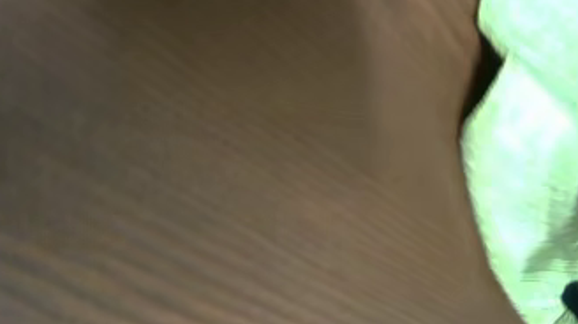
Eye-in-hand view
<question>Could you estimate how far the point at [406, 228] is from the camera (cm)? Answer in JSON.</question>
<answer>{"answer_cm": 29.3}</answer>
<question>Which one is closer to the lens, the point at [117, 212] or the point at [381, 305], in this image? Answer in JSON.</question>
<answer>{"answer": "point at [117, 212]"}</answer>
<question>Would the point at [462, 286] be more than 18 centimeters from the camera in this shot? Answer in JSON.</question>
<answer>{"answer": true}</answer>
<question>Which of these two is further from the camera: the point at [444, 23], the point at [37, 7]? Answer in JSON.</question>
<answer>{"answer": "point at [444, 23]"}</answer>
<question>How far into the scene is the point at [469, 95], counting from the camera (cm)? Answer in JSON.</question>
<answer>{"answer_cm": 31.1}</answer>
